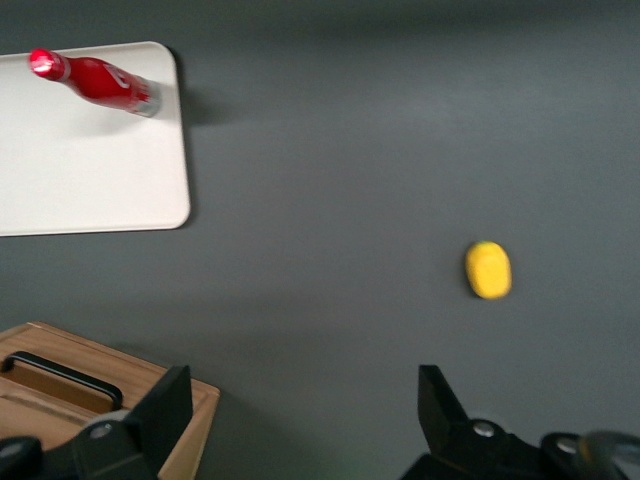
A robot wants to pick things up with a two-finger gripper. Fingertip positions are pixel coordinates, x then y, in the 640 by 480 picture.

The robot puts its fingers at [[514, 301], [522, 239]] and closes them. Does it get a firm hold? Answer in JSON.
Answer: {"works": false, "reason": "misses"}

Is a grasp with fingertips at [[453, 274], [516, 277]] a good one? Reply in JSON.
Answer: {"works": true}

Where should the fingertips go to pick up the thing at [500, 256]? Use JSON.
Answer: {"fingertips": [[459, 270], [510, 267]]}

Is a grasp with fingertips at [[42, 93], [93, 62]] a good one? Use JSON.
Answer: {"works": true}

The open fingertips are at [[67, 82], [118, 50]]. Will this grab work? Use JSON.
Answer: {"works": false, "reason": "finger_hits_object"}

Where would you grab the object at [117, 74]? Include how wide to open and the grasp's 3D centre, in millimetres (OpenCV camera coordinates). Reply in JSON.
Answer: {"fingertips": [[57, 94], [80, 54]], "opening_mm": 51, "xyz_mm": [-278, -180, 414]}

